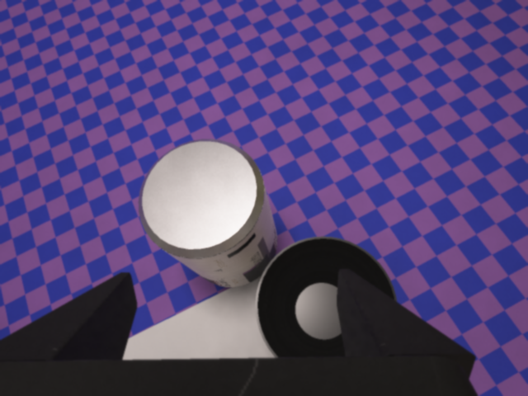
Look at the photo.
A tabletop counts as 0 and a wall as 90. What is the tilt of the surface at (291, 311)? 53°
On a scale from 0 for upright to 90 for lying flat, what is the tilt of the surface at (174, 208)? 90°
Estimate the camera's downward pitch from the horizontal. 67°
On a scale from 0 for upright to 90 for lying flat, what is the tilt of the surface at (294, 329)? 35°
